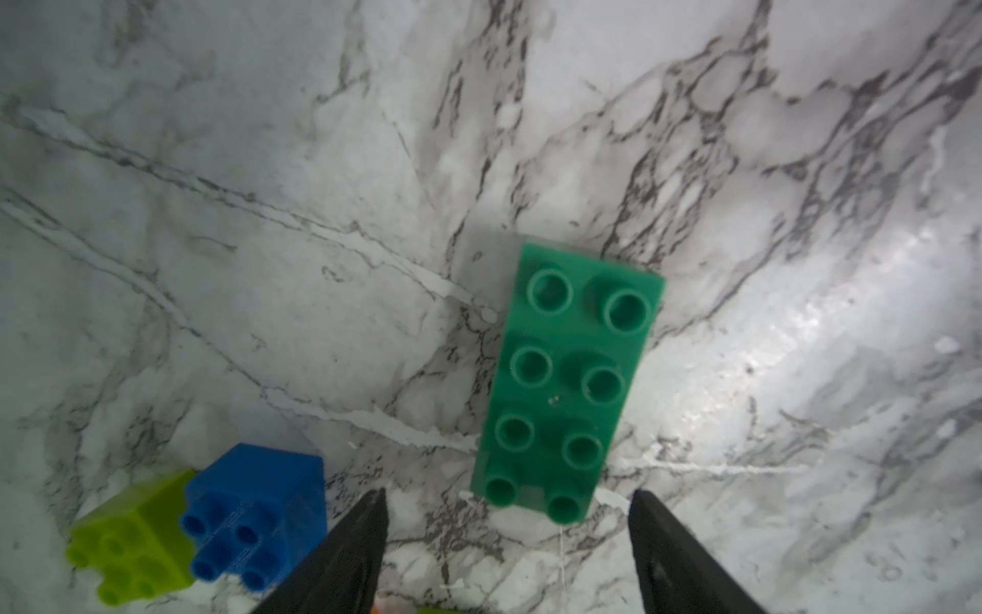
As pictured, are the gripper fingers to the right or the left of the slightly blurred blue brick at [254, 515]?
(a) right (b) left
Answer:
a
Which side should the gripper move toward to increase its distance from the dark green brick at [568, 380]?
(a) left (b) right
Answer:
a
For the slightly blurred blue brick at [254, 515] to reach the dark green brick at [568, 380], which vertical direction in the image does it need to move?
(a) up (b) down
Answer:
a
